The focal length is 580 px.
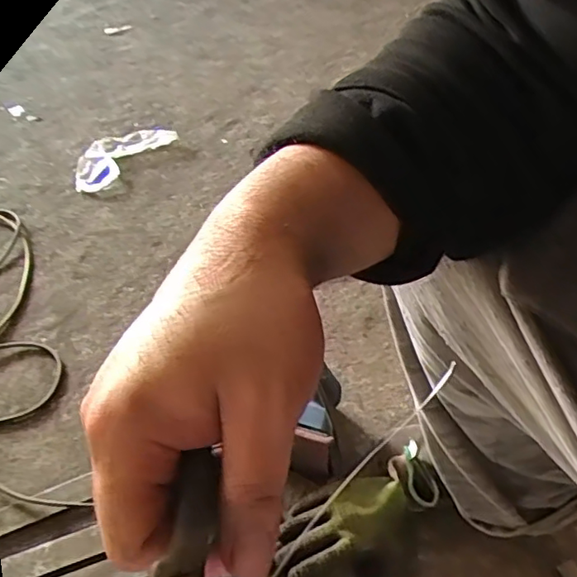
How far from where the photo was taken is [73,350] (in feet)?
3.340

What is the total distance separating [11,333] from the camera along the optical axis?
1.072 metres

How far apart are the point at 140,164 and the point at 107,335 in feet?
1.652

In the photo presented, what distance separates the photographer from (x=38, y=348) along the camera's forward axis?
1.036m

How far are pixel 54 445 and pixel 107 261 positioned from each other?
40.1 centimetres

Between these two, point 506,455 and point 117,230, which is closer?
point 506,455

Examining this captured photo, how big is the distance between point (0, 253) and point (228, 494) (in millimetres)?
1177

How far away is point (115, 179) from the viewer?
1340 mm

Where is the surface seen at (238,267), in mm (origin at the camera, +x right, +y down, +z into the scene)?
(-19, -8, 222)

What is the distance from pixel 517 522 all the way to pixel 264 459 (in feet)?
1.849

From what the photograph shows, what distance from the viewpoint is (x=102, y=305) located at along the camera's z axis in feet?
3.536

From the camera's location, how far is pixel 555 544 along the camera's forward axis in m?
0.726

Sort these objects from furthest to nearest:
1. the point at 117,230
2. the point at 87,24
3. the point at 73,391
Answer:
the point at 87,24 > the point at 117,230 > the point at 73,391

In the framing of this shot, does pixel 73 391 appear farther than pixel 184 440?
Yes

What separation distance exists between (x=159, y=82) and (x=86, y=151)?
0.380 m

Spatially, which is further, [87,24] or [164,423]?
[87,24]

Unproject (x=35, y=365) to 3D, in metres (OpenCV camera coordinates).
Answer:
(-0.435, 0.133, 1.009)

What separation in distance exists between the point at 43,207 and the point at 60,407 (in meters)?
0.564

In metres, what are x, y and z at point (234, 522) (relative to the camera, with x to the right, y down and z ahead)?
(-0.019, 0.084, 0.209)

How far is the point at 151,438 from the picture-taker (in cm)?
20.6

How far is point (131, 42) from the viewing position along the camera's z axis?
1.887 m

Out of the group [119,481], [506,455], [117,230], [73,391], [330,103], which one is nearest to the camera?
[119,481]

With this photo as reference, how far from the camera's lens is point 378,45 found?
158.7 centimetres
